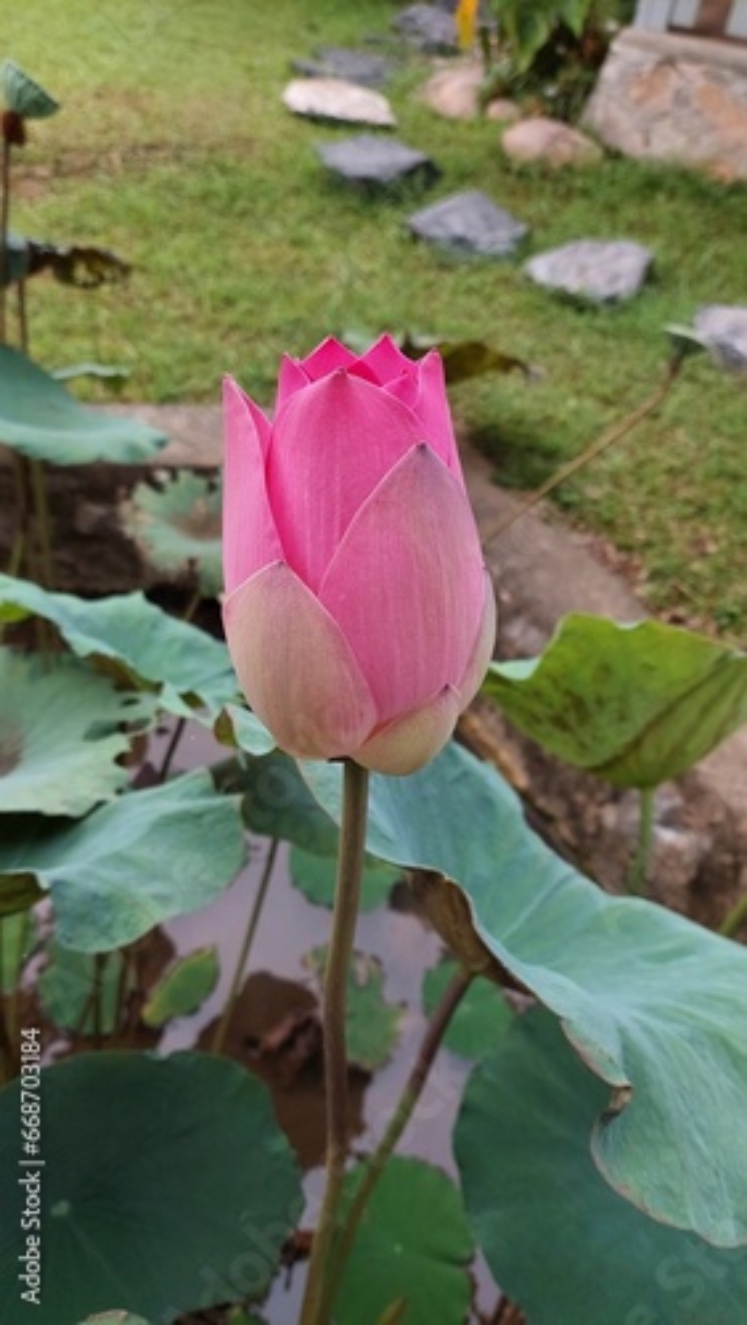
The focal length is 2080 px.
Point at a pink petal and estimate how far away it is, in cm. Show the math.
Position in the image: (409, 584)
Edges: (398, 716), (419, 446)
Span in the image = sqrt((419 - 398)**2 + (716 - 446)**2) = 271 px
Physical span ~ 6.9 cm
Distance = focal length * physical span / span in the image = 2080 * 6.9 / 271 = 53.0 cm
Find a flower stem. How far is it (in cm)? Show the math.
Position in the image: (398, 1119)
Edges: (329, 1302), (464, 968)
Span in the image = sqrt((464 - 329)**2 + (1302 - 968)**2) = 360 px
Physical span ~ 12.3 cm
Distance = focal length * physical span / span in the image = 2080 * 12.3 / 360 = 71.1 cm
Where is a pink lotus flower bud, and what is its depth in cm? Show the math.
Position in the image: (356, 560)
Edges: (335, 343), (372, 767)
Span in the image = sqrt((372 - 335)**2 + (767 - 343)**2) = 426 px
Physical span ~ 10.9 cm
Distance = focal length * physical span / span in the image = 2080 * 10.9 / 426 = 53.2 cm
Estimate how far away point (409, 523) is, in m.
0.52
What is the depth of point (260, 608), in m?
0.53
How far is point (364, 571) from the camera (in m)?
0.52
